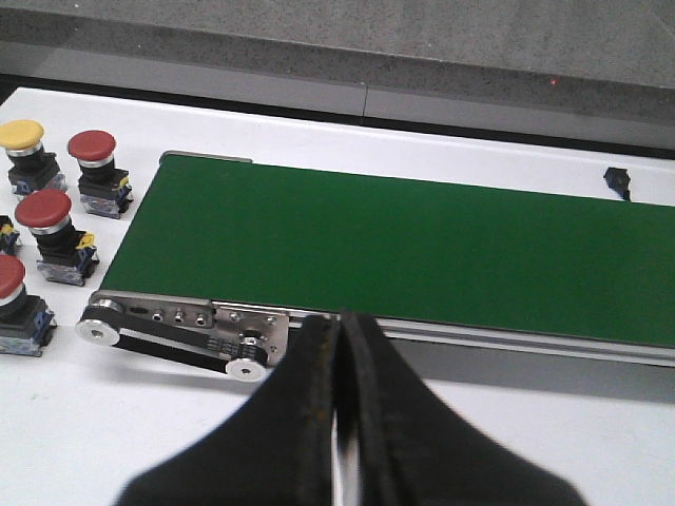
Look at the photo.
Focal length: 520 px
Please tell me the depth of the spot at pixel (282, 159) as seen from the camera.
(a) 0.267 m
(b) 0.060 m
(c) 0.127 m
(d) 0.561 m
d
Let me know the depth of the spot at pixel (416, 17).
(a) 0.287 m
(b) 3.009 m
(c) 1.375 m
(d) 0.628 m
d
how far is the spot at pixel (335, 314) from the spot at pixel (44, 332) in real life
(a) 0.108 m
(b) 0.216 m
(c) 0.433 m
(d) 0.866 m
b
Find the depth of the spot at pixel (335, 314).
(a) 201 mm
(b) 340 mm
b
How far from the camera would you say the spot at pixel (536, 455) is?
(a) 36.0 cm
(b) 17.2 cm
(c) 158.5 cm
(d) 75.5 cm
a
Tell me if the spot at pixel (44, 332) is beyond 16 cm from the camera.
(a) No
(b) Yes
b
